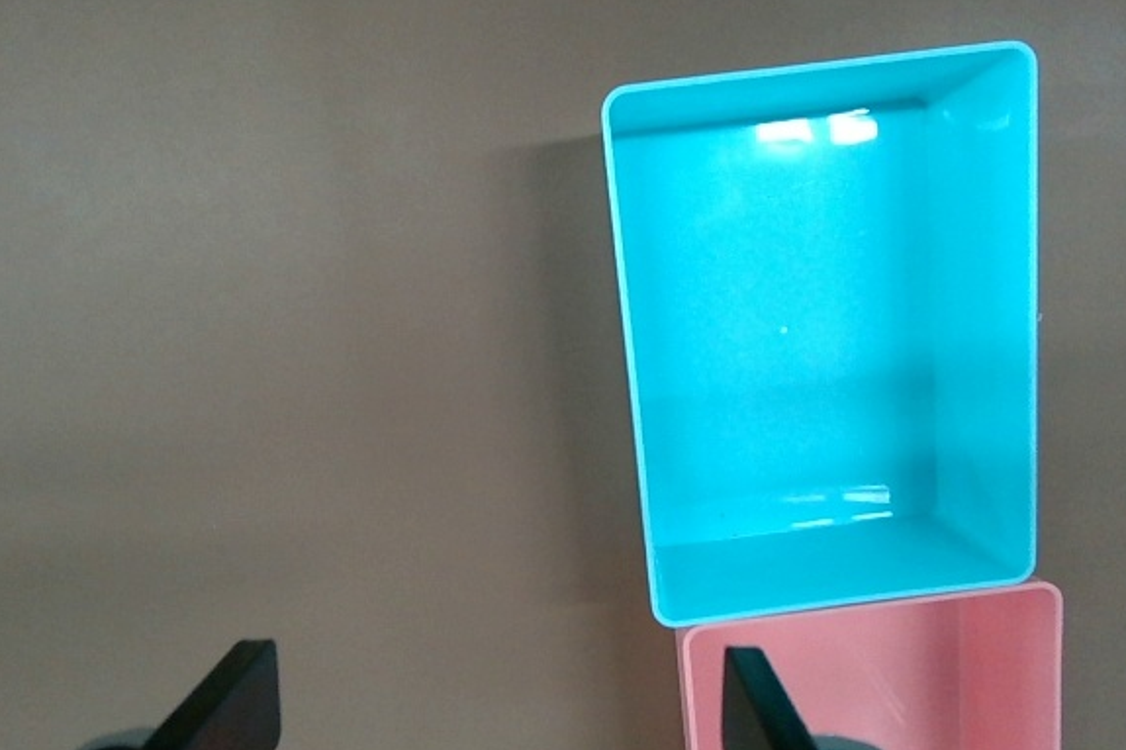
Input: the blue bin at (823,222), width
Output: 9.9 in
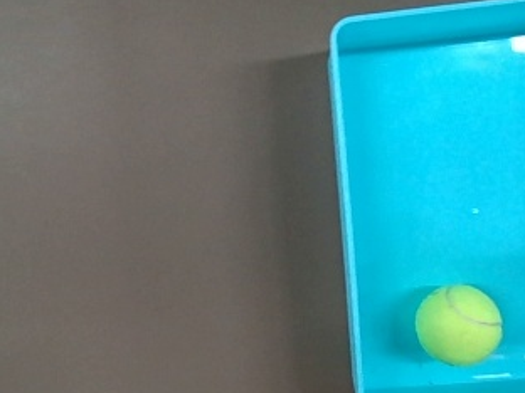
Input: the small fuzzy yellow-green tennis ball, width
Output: 2.6 in
